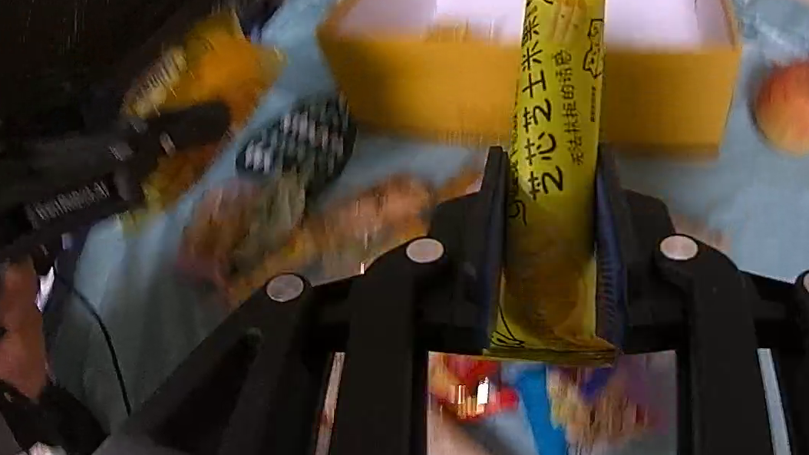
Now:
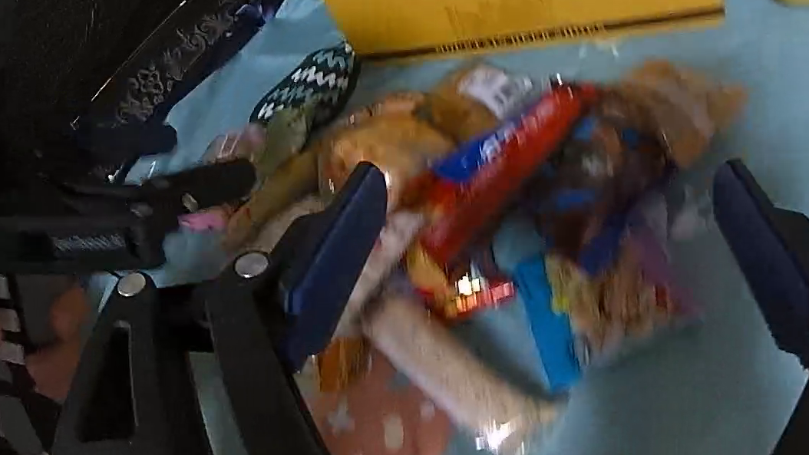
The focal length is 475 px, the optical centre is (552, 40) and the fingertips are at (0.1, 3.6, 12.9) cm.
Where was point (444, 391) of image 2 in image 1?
out of view
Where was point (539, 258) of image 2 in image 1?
[540, 375]
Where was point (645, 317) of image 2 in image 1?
[627, 429]
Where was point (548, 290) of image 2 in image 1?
[548, 403]
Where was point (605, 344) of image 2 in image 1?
[593, 450]
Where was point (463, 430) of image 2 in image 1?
out of view
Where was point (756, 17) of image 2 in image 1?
[746, 158]
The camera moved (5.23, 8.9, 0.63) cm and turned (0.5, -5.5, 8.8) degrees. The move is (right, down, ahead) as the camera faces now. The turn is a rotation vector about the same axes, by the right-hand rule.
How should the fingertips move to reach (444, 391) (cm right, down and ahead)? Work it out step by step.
Match in image 1: out of view, so can't triangulate
Estimated depth: about 16.2 cm
Right of the camera: about -4.7 cm
Down from the camera: about 15.4 cm
Offset = (right, down, depth) - fingertips = (-4.7, 15.4, 16.2) - (0.1, 3.6, 12.9) = (-4.8, 11.8, 3.3) cm
Between the fingers? no
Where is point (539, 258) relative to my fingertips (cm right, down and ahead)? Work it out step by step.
Match in image 1: (540, 375)
Lens distortion: too large to triangulate
Estimated depth: about 22.5 cm
Right of the camera: about -0.7 cm
Down from the camera: about 11.1 cm
Offset = (right, down, depth) - fingertips = (-0.7, 11.1, 22.5) - (0.1, 3.6, 12.9) = (-0.8, 7.5, 9.6) cm
Between the fingers? no
